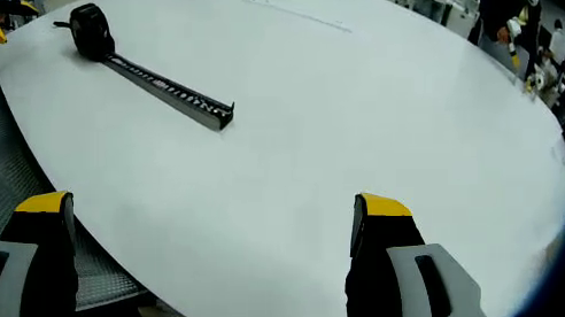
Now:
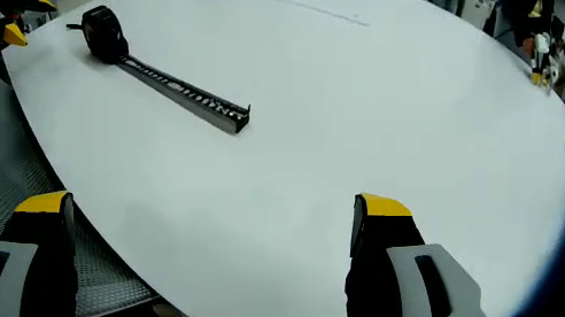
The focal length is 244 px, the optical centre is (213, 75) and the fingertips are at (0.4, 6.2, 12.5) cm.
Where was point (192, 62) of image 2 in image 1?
[178, 61]
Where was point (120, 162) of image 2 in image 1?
[105, 157]
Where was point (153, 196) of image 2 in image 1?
[139, 191]
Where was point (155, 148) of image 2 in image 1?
[140, 144]
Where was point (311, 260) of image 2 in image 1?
[300, 259]
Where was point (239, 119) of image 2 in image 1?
[223, 116]
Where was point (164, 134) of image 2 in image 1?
[150, 131]
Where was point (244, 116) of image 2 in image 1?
[227, 113]
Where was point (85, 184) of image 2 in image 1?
[74, 179]
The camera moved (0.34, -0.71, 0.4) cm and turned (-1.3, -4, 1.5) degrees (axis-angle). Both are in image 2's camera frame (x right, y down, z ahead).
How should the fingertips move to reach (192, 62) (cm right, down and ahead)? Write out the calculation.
Same point in image 1: (178, 61)
Lens distortion: small
Without the rotation = (178, 61) rotated by (1.3, 4, -1.5) degrees = (195, 56)
Shift in y = 56 − 62 = -6 px, too small to triangulate
Depth by eye ≈ 34.7 cm
Right of the camera = (x − centre x) × depth ÷ focal length = (192 − 213) × 34.7 ÷ 244 = -3.0 cm
Down from the camera = (y − centre y) × depth ÷ focal length = (62 − 75) × 34.7 ÷ 244 = -1.8 cm
Offset = (right, down, depth) − fingertips = (-3.0, -1.8, 34.7) − (0.4, 6.2, 12.5) = (-3.4, -8.0, 22.2) cm
Between the fingers? no
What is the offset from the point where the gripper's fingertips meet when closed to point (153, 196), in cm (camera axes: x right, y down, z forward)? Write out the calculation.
Same point in image 1: (139, 191)
Lens distortion: large, but it has little effect on this depth
Without the rotation = (139, 191) rotated by (1.3, 4, -1.5) degrees = (161, 184)
Shift in y = 184 − 196 = -12 px
Pixels from centre = 184 − 75 = 109 px
Depth = (focal length × move down − pixels from centre × move ahead) ÷ shift = (244 × (-0.71) − 109 × 0.4) ÷ (-12) = (-173.24 − 43.6) ÷ (-12) = -216.84 ÷ (-12) = 18.1 cm
Right of the camera ≈ -5.0 cm
Down from the camera ≈ 10.1 cm
Offset = (right, down, depth) − fingertips = (-5.0, 10.1, 18.1) − (0.4, 6.2, 12.5) = (-5.4, 3.9, 5.6) cm
Between the fingers? no
